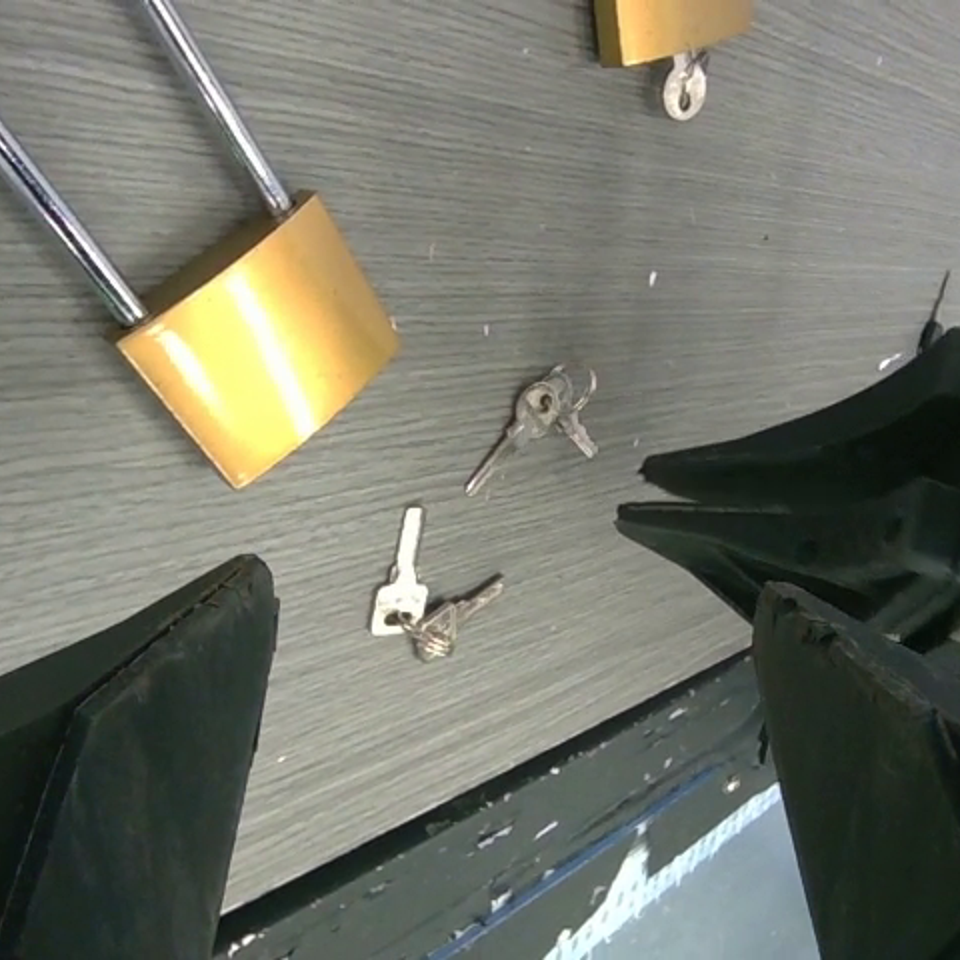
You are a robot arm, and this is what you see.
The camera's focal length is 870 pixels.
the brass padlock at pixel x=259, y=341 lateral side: Left
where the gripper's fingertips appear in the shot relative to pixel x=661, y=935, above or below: Above
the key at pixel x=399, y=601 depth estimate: 27 cm
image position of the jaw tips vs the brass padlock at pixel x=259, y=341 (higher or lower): Lower
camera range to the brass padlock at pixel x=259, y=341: 19 cm
